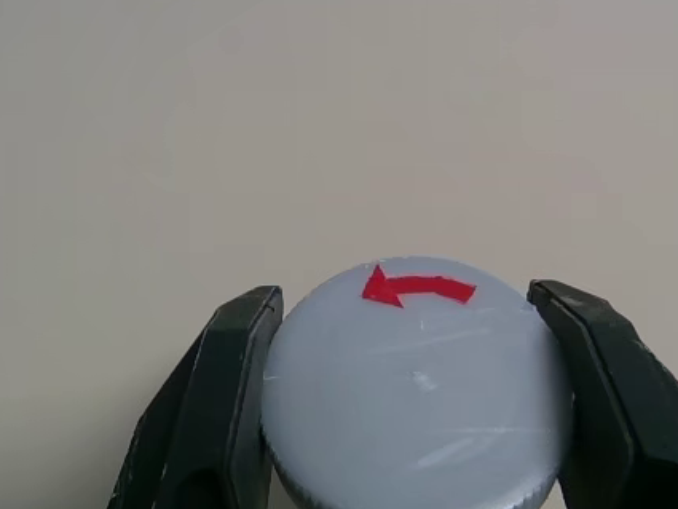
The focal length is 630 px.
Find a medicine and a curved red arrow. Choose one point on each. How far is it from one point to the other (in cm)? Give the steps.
Medicine: pixel (418, 406), depth ~ 10.0 cm
Curved red arrow: pixel (383, 289), depth ~ 11.5 cm
Difference across the image ~ 1.9 cm
Depth difference = 11.5 - 10.0 = 1.5 cm
Total distance = sqrt(difference across the image**2 + depth difference**2) = sqrt(1.9**2 + 1.5**2) = 2.4 cm
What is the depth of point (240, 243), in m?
0.183
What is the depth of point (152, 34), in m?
0.272
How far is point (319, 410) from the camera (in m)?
0.100
